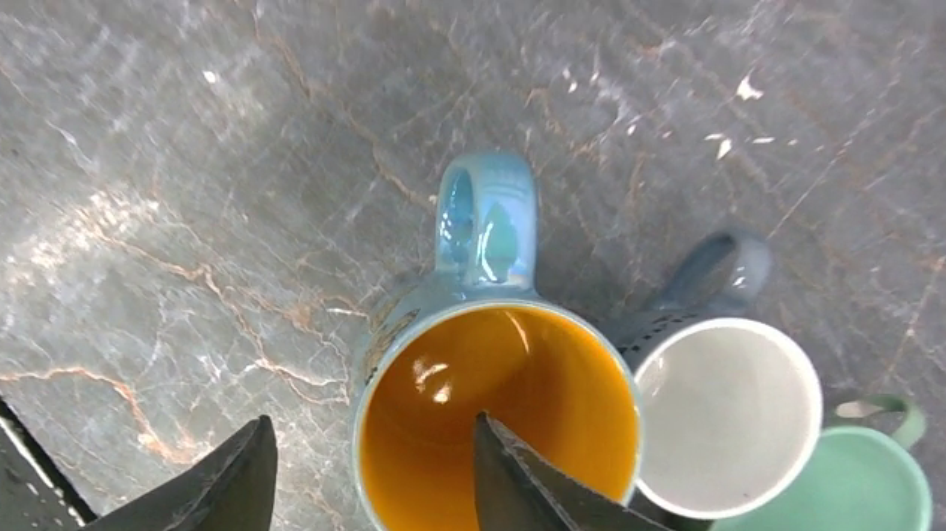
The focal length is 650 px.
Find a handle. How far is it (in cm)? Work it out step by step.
Location: (487, 209)
Opposite edges: (484, 286), (488, 154)
Size in pixels = √((488 - 484)² + (286 - 154)²) = 132 px
Actual size ≈ 4.0 cm
Distance = focal length · actual size / size in pixels = 650 · 4.0 / 132 = 19.7 cm
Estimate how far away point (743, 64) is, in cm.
27.2
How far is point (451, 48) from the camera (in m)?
0.267
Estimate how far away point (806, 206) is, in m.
0.285
